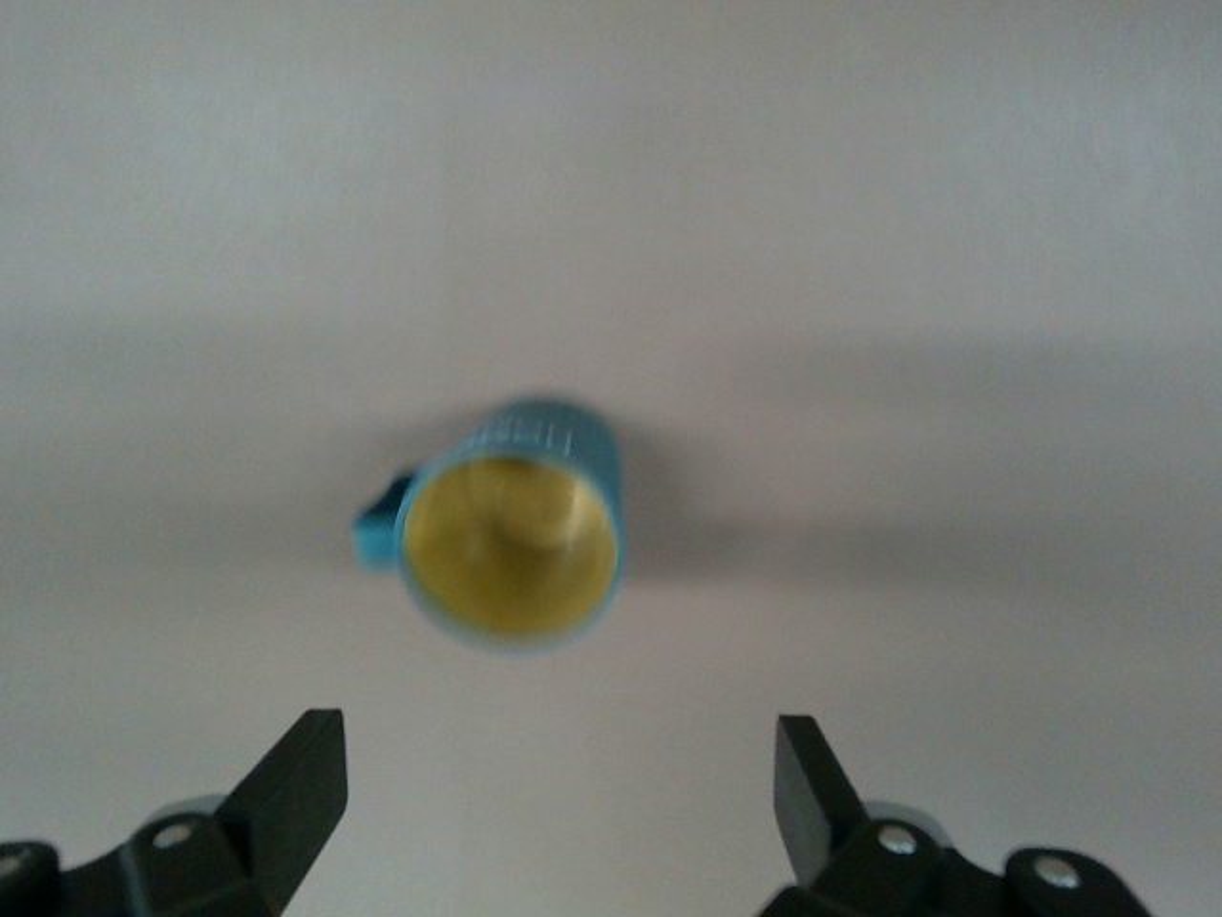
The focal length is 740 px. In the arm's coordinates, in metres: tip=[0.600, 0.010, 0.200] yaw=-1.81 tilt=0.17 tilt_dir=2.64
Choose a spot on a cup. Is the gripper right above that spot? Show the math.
Cup: pixel (503, 533)
Spot straight below the gripper: (607, 470)
Gap right in the image ≈ -0.050 m
Gap up in the image ≈ -0.030 m
Image right, in the arm's axes = (cos(yaw), sin(yaw)) = (cos(-1.81), sin(-1.81)) = (-0.237, -0.972)
Image up, in the arm's axes = (-sin(yaw), cos(yaw)) = (0.972, -0.237)
Move = gap right × image right + gap up × image up = -0.050 × (-0.237, -0.972) + (-0.030) × (0.972, -0.237) = (-0.017, 0.056) m
Goal = tip + move = (0.600, 0.010) + (-0.017, 0.056) = (0.583, 0.066) m
Length of the move = √((-0.017)² + 0.056²) = 0.059 m
Lined up (within 0.02 m)? 0.059 ≥ 0.02, so no
